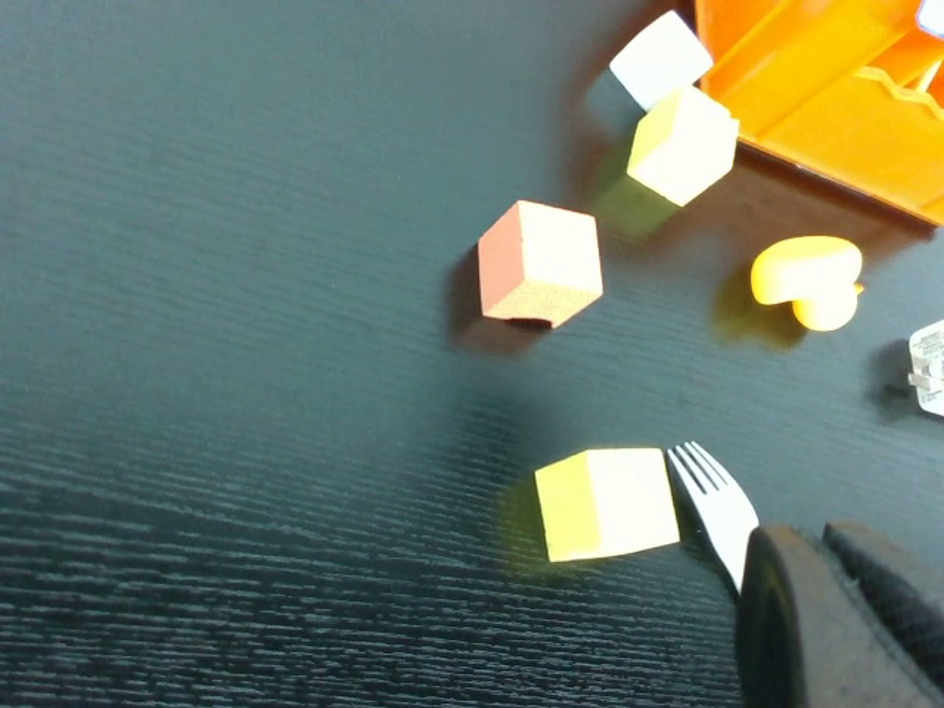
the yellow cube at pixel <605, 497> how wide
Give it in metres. I'd put it at 0.050 m.
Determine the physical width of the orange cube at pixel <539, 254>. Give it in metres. Maybe 0.050 m.
